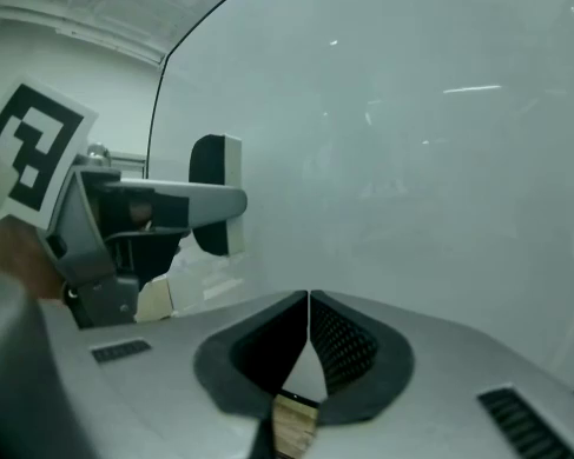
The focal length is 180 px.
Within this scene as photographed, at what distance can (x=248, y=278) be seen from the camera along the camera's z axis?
238 millimetres

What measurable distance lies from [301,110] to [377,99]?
3.13 inches

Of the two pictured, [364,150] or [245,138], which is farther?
[245,138]

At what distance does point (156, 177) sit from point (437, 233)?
55.9 centimetres

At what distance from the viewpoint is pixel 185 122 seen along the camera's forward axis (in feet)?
0.97

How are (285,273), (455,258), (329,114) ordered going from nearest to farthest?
(455,258), (329,114), (285,273)

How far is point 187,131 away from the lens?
0.960 feet

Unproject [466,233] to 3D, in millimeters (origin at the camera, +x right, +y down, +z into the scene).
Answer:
(138, 8, 101)

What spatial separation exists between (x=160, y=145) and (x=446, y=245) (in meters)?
0.57

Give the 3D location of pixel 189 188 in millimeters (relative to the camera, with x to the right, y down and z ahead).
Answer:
(-66, -26, 111)

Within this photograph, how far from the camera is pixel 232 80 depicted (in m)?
0.21

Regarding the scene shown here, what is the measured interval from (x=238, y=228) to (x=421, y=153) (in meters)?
0.17

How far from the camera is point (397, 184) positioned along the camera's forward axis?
125 mm

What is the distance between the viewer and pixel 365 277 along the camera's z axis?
15.2 cm

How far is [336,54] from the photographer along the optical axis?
129mm

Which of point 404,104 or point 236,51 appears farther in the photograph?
point 236,51

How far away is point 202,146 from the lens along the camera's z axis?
0.15 m

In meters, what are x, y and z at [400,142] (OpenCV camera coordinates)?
(0.093, -0.070, 0.118)

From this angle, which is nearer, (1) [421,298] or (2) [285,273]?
(1) [421,298]

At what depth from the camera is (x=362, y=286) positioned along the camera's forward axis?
15.5 cm

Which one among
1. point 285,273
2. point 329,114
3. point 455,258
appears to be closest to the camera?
point 455,258

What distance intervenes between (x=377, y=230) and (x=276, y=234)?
107mm

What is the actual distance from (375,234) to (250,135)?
18.5 centimetres
